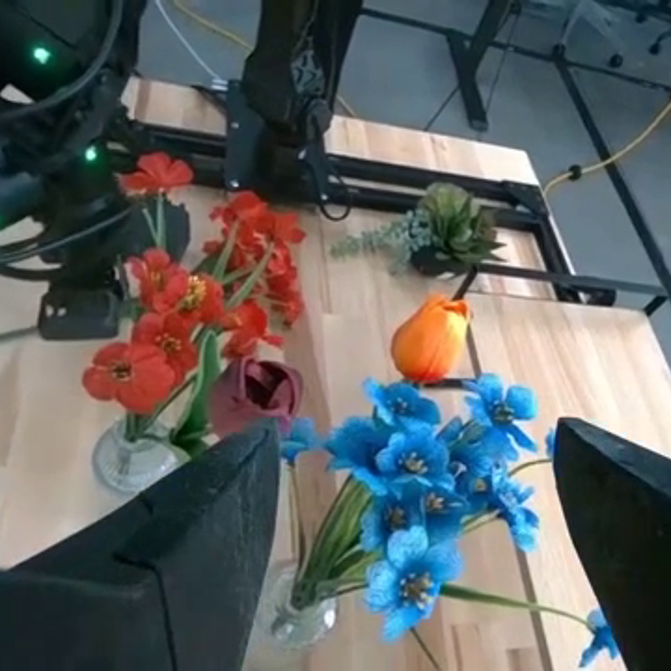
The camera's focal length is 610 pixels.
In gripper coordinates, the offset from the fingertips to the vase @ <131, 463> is 17.3 cm to the left, 16.8 cm down and 25.3 cm forward.
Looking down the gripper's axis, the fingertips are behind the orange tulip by 16.8 cm.
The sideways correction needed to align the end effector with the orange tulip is 1.6 cm to the right.
